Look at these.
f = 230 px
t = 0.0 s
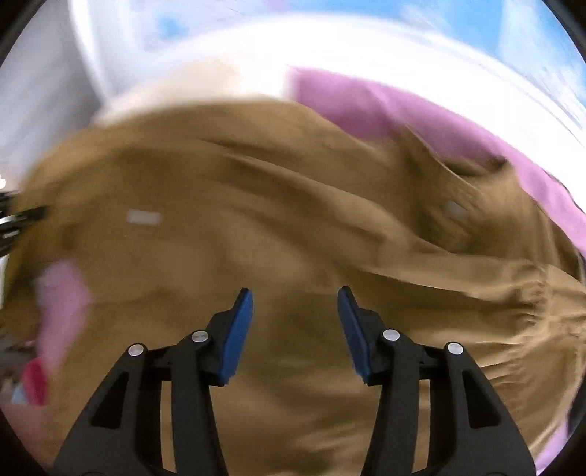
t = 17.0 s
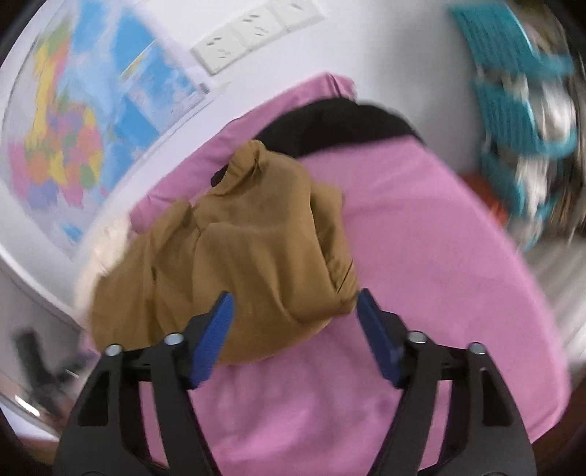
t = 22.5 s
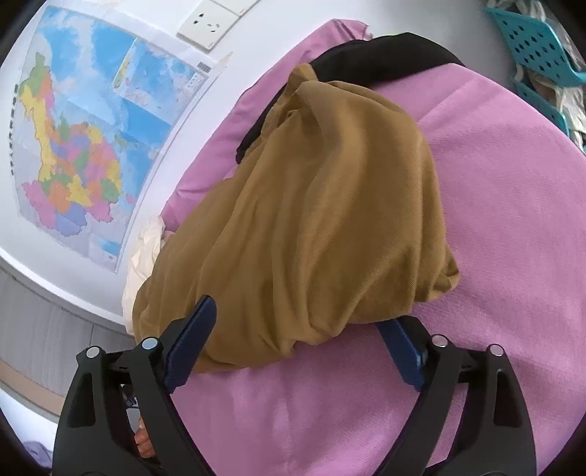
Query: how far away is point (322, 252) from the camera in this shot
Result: approx. 9.2 centimetres
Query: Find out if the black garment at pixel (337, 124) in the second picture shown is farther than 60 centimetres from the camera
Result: no
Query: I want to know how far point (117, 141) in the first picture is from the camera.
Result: approx. 14.5 centimetres
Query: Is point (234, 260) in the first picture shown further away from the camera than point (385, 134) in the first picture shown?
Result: no
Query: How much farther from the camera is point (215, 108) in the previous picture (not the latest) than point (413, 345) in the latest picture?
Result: 34.8 centimetres
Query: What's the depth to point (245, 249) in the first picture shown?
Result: approx. 16.3 centimetres
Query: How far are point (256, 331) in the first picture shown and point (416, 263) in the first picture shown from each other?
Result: approx. 13.1 centimetres
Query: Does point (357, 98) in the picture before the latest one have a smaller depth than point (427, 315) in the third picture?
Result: no
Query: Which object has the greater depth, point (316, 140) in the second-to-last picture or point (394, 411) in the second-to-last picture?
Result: point (316, 140) in the second-to-last picture
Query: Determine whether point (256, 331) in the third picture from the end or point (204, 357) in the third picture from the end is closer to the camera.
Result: point (204, 357) in the third picture from the end
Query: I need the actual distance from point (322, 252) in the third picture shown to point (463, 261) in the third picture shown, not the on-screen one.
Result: approx. 6.8 centimetres
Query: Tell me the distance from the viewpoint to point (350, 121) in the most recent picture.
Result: approx. 9.3 centimetres
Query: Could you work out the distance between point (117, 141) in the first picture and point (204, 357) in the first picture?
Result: approx. 19.7 centimetres
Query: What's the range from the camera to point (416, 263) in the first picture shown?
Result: approx. 15.7 centimetres
